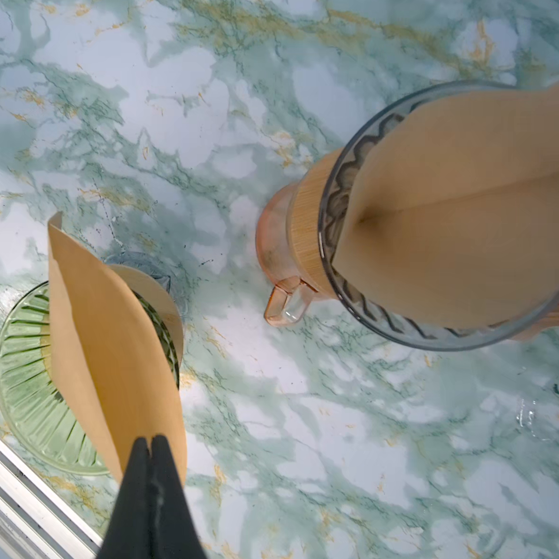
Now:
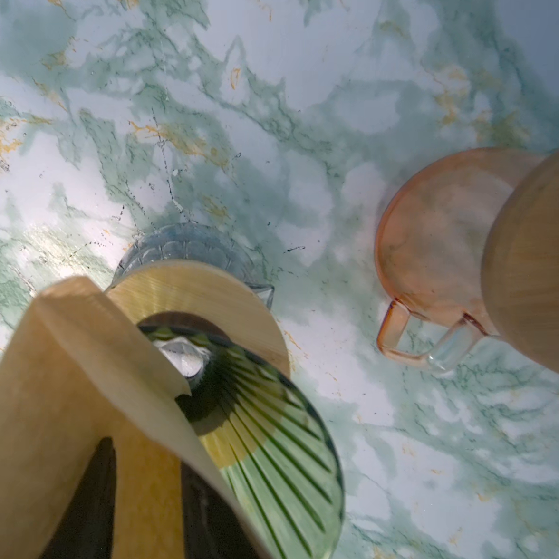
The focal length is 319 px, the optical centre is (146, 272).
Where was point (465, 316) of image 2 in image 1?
[301, 281]
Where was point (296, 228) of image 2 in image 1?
[204, 247]
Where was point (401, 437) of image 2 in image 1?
[316, 400]
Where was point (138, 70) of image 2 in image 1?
[80, 155]
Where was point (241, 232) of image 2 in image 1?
[166, 255]
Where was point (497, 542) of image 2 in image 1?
[414, 483]
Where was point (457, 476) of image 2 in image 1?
[366, 427]
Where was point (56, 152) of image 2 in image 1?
[27, 215]
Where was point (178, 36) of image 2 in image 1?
[104, 131]
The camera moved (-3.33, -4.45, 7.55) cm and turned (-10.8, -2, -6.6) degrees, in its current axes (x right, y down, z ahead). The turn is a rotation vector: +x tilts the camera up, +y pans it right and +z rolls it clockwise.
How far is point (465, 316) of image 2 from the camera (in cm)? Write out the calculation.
Same point in image 1: (301, 281)
Lens distortion: small
With the camera's turn undone = (301, 281) rotated by (10.8, 2, 6.6) degrees = (318, 239)
Disparity in x = 318 - 465 = -147 px
Pixels from centre = 318 - 146 = 172 px
Depth = (focal length * move right - pixels from centre * move ahead) / disparity = (319 * (-3.33) - 172 * 7.55) / (-147) = (-1062.27 - 1298.6) / (-147) = -2360.87 / (-147) = 16.1 cm
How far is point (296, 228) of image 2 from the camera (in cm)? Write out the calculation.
Same point in image 1: (204, 247)
Lens distortion: small
With the camera's turn undone = (204, 247) rotated by (10.8, 2, 6.6) degrees = (224, 192)
Disparity in x = 224 - 296 = -72 px
Pixels from centre = 224 - 146 = 78 px
Depth = (focal length * move right - pixels from centre * move ahead) / disparity = (319 * (-3.33) - 78 * 7.55) / (-72) = (-1062.27 - 588.9) / (-72) = -1651.17 / (-72) = 22.9 cm
